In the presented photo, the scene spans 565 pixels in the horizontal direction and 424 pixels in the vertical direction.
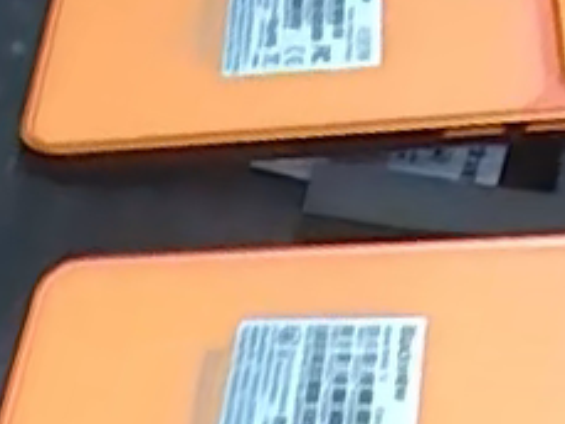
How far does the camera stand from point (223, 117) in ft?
1.00

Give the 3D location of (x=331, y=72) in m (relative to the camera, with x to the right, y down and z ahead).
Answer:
(0.011, -0.030, 0.311)

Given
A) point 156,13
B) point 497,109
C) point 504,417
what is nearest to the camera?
point 504,417

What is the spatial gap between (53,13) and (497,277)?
13.3cm

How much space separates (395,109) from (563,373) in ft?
0.24

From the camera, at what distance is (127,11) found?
33.3 centimetres

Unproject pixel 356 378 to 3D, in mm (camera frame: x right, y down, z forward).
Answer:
(13, 30, 257)

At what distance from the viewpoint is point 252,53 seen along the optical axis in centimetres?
31.4

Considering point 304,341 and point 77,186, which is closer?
point 304,341

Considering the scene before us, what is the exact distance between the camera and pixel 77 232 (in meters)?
0.31

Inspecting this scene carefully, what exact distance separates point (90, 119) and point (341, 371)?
8.6 cm

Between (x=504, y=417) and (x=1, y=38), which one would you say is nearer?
(x=504, y=417)

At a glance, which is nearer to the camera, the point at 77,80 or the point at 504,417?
the point at 504,417

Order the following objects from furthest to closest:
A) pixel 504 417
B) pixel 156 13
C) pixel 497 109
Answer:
1. pixel 156 13
2. pixel 497 109
3. pixel 504 417

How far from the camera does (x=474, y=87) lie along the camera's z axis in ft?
0.96

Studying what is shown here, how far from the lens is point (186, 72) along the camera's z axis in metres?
0.31

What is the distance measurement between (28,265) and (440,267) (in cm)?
8.8

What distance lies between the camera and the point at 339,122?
0.30 metres

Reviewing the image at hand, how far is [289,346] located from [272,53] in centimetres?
8.0

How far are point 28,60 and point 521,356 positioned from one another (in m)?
0.15

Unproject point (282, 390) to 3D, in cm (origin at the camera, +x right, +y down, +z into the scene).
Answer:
(0.0, 3.2, 25.8)

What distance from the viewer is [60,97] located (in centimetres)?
31.3

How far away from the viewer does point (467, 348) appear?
26.2 centimetres
